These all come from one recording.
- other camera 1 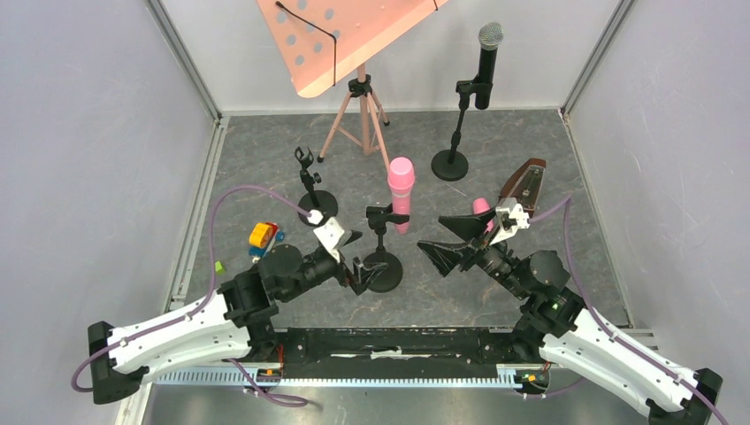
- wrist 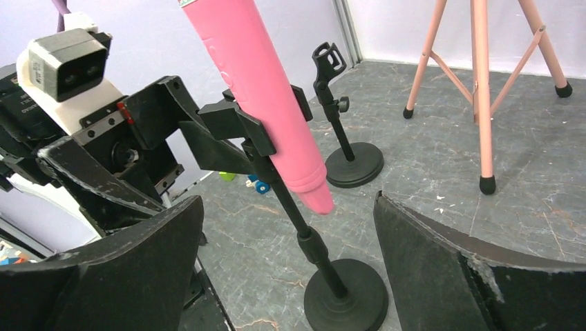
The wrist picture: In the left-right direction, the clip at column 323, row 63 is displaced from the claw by 0.049 m right.
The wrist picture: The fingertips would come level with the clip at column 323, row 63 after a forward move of 0.326 m.
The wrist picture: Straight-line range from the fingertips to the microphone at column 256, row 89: 0.065 m.
